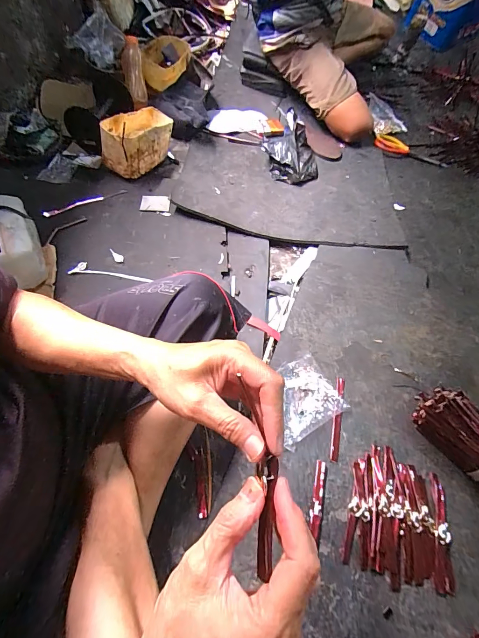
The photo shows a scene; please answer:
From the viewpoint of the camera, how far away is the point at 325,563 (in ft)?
1.65

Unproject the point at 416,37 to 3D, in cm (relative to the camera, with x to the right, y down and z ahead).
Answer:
(65.1, -104.4, 118.9)

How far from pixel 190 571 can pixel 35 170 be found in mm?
900

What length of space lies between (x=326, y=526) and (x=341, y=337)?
32.2cm

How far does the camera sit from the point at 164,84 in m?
1.00

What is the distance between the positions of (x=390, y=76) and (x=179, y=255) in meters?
1.19

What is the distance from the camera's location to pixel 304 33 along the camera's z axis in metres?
0.96

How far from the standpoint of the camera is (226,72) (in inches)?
45.00

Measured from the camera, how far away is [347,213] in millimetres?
883

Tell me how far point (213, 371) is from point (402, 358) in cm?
52.6

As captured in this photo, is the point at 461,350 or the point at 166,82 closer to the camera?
the point at 461,350

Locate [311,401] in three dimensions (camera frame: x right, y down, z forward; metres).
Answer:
(0.125, 0.143, 0.609)

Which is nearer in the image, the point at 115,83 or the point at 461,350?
the point at 461,350

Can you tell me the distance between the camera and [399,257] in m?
0.78

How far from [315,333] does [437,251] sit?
1.337ft

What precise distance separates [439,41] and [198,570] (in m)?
1.85

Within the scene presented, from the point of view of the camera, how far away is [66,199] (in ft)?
2.47

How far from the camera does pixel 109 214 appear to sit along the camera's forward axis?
2.466ft

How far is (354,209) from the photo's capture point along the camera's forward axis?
0.89 meters

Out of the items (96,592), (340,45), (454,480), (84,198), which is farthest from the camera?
(340,45)

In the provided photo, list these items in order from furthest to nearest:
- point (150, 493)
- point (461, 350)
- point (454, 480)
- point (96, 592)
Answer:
point (461, 350), point (454, 480), point (150, 493), point (96, 592)

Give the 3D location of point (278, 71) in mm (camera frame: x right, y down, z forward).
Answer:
(129, -832, 1058)

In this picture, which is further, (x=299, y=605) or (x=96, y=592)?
(x=96, y=592)
